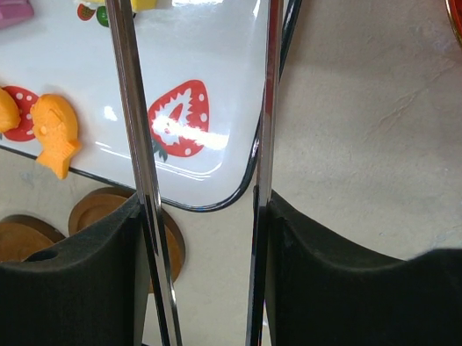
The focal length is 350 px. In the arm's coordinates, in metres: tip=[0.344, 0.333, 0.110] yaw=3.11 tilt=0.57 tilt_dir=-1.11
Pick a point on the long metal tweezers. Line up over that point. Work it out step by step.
Long metal tweezers: pixel (156, 246)
Spot straight below the gripper: (245, 130)
Offset right in the image ≈ -0.006 m
Offset up in the image ≈ -0.003 m
Image right, in the arm's axes = (cos(yaw), sin(yaw)) = (cos(3.11), sin(3.11)) = (-1.000, 0.032)
Image up, in the arm's axes = (-sin(yaw), cos(yaw)) = (-0.032, -1.000)
Move = offset right × image right + offset up × image up = -0.006 × (-1.000, 0.032) + (-0.003) × (-0.032, -1.000) = (0.006, 0.003) m
New position = tip + move = (0.344, 0.333) + (0.006, 0.003) = (0.350, 0.336) m
Length of the move = √(0.006² + 0.003²) = 0.007 m
Lined up before the move (within 0.02 m)? 0.007 < 0.02, so yes
